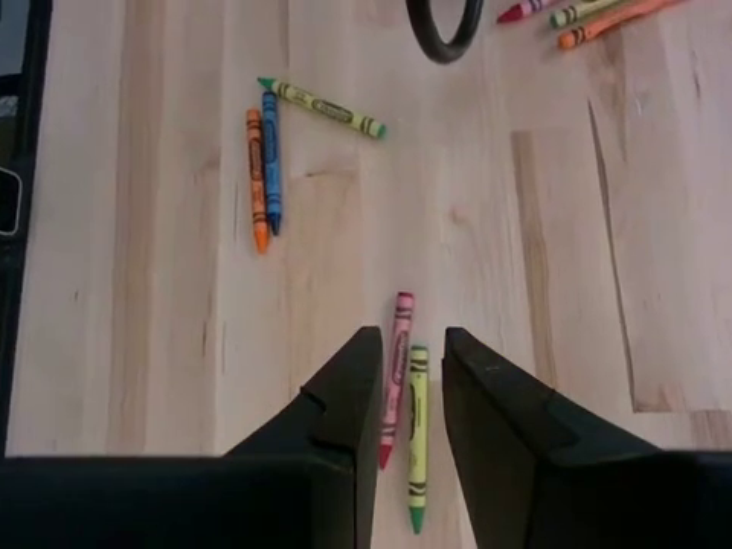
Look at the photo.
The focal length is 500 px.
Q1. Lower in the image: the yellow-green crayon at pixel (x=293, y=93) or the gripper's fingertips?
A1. The gripper's fingertips are lower in the image.

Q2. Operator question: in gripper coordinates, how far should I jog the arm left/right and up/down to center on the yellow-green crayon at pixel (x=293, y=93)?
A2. It's 6.0cm left and 5.1cm up.

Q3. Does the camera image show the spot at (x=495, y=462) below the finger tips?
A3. Yes.

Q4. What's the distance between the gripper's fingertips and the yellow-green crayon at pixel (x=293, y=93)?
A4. Something like 24.2cm.

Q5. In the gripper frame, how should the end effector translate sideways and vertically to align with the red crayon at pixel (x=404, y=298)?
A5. Shift 0.6cm right and 5.2cm down.

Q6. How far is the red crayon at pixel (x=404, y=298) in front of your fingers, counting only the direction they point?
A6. Close to 14.9cm.

